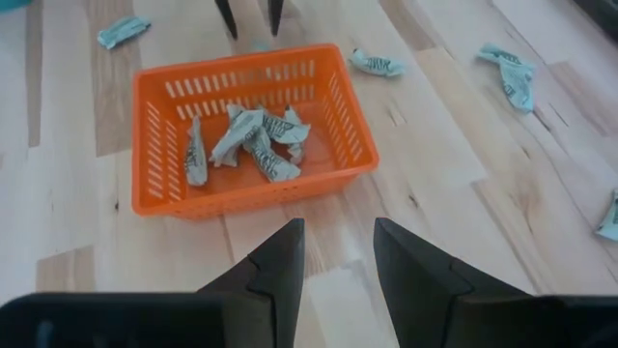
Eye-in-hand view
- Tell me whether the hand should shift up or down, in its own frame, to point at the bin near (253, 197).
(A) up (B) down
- B
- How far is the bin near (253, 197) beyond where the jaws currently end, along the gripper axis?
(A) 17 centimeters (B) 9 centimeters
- B
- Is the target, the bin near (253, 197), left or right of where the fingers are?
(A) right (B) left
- B
